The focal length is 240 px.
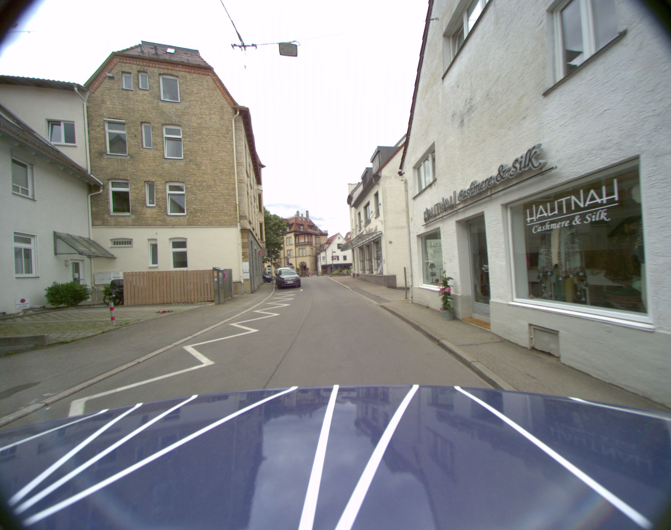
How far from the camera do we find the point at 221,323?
765 centimetres

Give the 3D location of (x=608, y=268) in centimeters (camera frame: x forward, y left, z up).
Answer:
(380, -437, -1)

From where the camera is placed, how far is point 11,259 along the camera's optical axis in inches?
346

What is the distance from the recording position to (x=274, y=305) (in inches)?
433

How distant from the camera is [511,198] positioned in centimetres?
365

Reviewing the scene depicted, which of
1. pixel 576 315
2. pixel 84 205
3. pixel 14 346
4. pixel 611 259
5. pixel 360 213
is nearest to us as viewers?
pixel 611 259

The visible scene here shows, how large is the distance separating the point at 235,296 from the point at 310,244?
4450cm

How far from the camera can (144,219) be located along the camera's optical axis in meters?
13.5

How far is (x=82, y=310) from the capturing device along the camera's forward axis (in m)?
10.1

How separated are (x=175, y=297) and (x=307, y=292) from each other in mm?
7383

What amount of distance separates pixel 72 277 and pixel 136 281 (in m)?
4.23

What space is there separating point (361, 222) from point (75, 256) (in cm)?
1771

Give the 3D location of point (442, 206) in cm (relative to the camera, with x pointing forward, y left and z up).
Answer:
(570, -256, 147)

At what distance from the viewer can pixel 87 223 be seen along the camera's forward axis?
1270 centimetres

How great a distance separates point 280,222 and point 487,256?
42.2 meters

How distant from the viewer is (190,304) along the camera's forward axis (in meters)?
11.0

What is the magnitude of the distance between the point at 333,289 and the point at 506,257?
44.7 feet

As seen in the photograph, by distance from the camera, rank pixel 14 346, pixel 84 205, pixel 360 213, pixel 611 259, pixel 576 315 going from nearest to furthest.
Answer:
pixel 611 259 < pixel 576 315 < pixel 14 346 < pixel 84 205 < pixel 360 213

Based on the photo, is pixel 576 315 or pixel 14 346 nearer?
pixel 576 315

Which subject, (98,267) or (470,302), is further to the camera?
(98,267)

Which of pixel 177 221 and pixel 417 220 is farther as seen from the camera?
pixel 177 221

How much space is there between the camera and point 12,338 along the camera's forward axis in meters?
6.00

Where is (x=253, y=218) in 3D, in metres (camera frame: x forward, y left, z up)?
(19.78, 6.98, 4.11)
